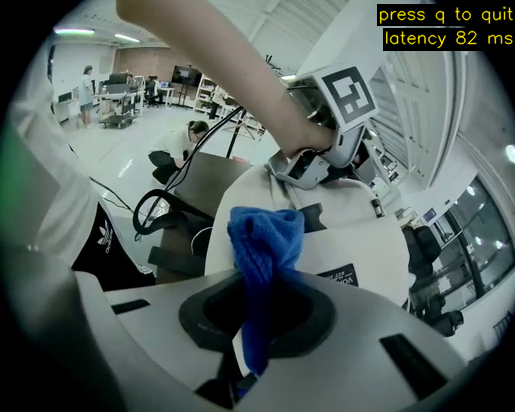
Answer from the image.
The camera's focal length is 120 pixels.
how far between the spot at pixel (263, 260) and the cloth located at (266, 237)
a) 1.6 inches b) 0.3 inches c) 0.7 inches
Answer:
c
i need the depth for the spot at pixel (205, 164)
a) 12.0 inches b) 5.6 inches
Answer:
a
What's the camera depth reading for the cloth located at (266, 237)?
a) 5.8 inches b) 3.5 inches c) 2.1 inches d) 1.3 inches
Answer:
b
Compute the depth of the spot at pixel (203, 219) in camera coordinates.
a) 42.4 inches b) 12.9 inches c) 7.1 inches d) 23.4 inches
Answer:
c
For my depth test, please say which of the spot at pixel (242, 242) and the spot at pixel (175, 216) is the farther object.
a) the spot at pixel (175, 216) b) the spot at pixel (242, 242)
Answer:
a
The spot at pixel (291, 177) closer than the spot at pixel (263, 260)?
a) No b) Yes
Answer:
a
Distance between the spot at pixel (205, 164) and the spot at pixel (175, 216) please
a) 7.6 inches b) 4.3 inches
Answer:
a
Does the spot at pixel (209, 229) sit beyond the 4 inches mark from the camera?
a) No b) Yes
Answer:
b
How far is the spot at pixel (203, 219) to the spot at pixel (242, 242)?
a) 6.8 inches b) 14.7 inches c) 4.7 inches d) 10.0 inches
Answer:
c
